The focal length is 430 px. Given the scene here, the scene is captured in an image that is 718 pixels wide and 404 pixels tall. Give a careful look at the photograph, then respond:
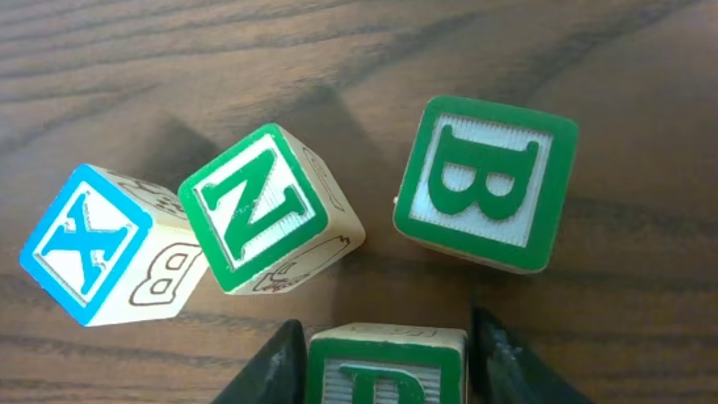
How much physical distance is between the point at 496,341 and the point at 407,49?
0.086 m

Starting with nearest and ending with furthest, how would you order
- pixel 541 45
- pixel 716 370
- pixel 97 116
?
pixel 716 370 → pixel 541 45 → pixel 97 116

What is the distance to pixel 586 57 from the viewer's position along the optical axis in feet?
0.362

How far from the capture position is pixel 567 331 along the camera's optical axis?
9.9 centimetres

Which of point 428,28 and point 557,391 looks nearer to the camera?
point 557,391

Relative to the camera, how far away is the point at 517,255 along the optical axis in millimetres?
77

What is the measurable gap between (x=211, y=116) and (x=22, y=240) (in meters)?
0.081

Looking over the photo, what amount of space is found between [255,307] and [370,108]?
0.066 m

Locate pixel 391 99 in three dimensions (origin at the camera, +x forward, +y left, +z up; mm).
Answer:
(123, -10, 30)

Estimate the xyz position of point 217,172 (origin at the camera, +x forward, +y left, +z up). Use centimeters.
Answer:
(9.9, 3.2, 0.7)

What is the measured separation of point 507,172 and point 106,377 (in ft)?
0.425

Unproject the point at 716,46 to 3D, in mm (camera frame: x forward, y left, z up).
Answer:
(102, -90, 39)

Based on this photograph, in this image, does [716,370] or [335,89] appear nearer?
[716,370]

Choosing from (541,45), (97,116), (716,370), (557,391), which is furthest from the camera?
(97,116)

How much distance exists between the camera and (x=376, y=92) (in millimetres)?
125

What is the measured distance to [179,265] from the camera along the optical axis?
116mm

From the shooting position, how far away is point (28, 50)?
6.63 inches

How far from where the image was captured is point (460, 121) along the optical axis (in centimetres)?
8.5

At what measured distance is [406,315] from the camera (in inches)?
4.35

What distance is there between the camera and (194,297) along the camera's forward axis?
128 millimetres

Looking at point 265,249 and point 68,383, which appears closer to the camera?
point 265,249

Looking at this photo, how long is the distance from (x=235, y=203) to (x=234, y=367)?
2.07 inches

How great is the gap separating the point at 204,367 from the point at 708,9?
166 millimetres
